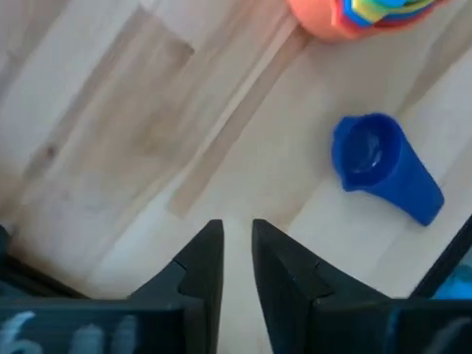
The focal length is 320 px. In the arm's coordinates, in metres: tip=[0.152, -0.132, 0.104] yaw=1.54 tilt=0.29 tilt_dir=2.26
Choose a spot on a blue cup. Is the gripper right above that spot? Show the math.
Blue cup: pixel (379, 166)
Spot straight below the gripper: (189, 181)
Error right in the image ≈ 0.139 m
Error up in the image ≈ 0.008 m
Image right, in the arm's axes = (cos(yaw), sin(yaw)) = (cos(1.54), sin(1.54)) = (0.031, 1.000)
Image up, in the arm's axes = (-sin(yaw), cos(yaw)) = (-1.000, 0.031)
Move = error right * image right + error up * image up = 0.139 * (0.031, 1.000) + 0.008 * (-1.000, 0.031) = (-0.004, 0.139) m
Goal = tip + move = (0.152, -0.132) + (-0.004, 0.139) = (0.148, 0.007) m
Length of the move = sqrt((-0.004)^2 + 0.139^2) = 0.139 m
Lined up (within 0.02 m)? 0.139 >= 0.02, so no
